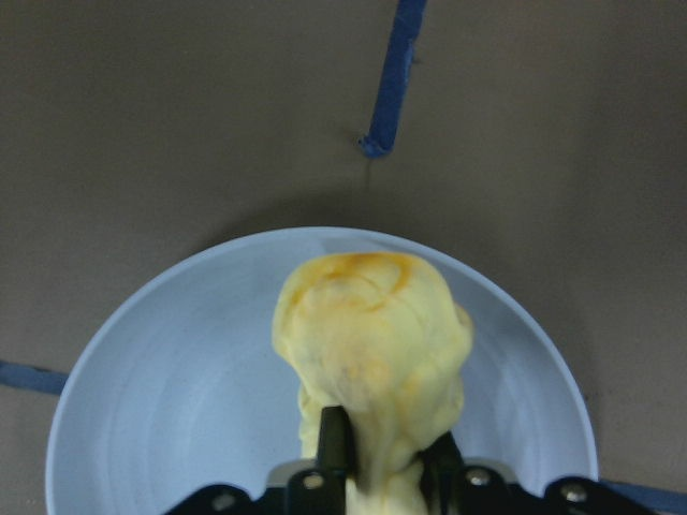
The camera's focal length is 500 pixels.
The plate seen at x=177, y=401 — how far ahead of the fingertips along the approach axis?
Approx. 3.7 centimetres.
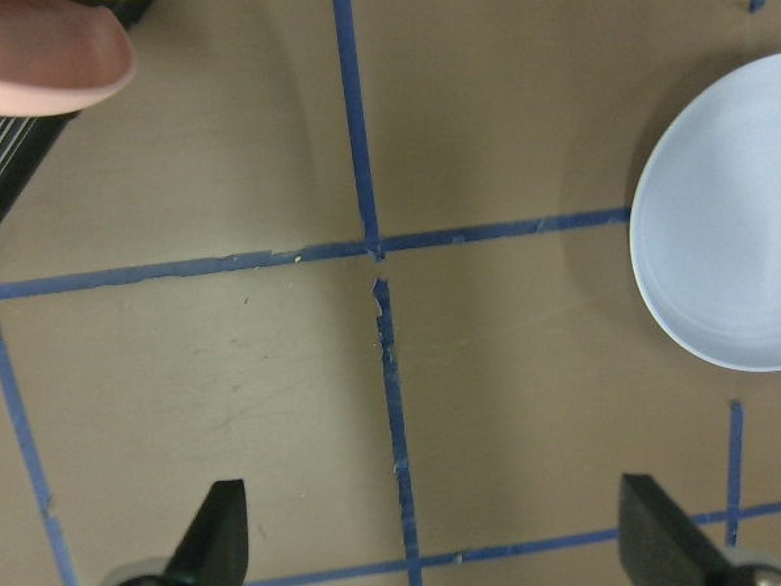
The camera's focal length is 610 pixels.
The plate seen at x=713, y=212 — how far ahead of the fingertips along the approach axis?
Approx. 23.8 centimetres.
